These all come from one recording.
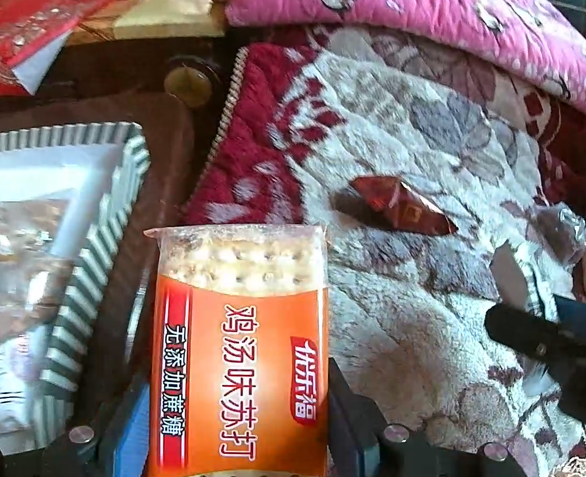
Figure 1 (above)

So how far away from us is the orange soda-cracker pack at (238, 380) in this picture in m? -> 0.095 m
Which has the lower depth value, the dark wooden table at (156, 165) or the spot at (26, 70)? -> the dark wooden table at (156, 165)
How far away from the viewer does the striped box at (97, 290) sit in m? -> 0.170 m
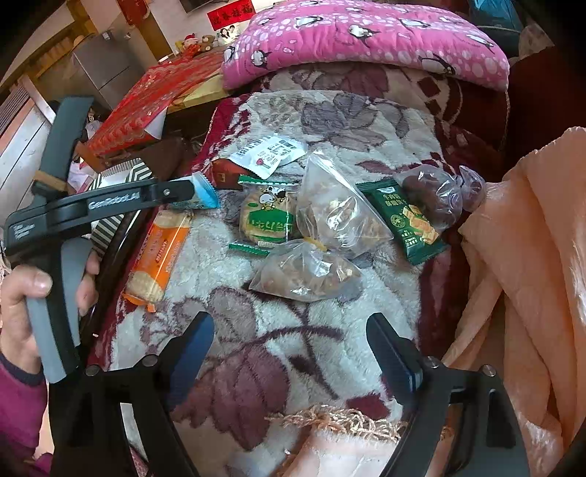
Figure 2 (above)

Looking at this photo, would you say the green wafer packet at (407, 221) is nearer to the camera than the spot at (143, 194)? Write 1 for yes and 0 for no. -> 0
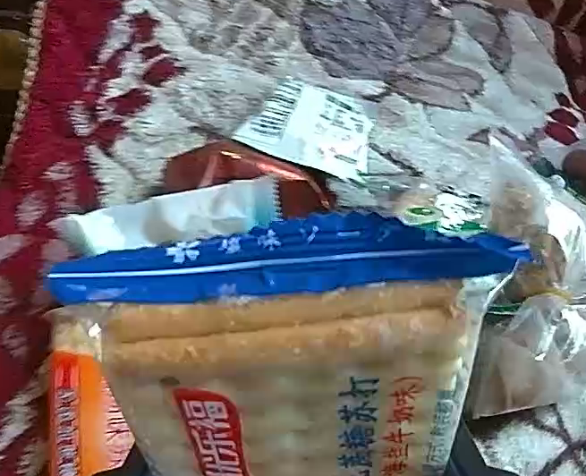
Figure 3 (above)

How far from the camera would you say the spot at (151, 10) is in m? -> 0.342 m
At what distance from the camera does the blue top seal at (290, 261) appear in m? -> 0.075 m
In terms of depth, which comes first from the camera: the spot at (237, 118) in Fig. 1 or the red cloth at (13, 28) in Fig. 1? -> the spot at (237, 118) in Fig. 1
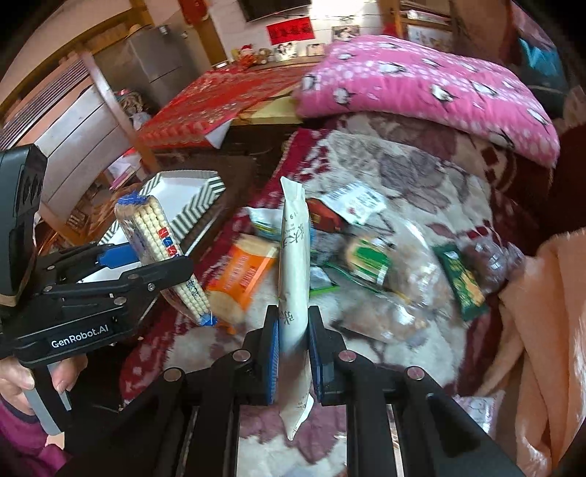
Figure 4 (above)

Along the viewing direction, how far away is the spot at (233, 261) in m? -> 0.259 m
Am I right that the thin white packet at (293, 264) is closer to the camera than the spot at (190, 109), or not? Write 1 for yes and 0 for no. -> 1
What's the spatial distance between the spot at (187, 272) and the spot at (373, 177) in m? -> 0.294 m
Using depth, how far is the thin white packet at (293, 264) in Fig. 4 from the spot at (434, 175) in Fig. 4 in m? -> 0.320 m
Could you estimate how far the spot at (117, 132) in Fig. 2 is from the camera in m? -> 0.646 m
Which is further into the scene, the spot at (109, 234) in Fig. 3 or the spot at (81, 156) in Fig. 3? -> the spot at (81, 156) in Fig. 3
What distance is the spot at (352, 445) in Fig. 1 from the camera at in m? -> 0.073 m
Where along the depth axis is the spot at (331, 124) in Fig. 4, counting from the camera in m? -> 0.418 m
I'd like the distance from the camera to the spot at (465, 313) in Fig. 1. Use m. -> 0.220 m
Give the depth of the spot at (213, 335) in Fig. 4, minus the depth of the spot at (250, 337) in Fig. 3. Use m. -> 0.156 m
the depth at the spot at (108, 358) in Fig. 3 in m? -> 0.076 m
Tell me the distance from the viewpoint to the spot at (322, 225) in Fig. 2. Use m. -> 0.155 m
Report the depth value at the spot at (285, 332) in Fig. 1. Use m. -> 0.103 m
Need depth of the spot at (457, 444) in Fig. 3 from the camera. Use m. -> 0.099 m
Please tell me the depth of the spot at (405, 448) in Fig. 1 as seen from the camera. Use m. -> 0.068 m
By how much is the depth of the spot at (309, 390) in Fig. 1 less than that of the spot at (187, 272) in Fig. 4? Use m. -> 0.050 m
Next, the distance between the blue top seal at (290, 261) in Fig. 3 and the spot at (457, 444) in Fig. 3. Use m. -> 0.055 m
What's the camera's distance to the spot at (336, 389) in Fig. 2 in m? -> 0.144 m
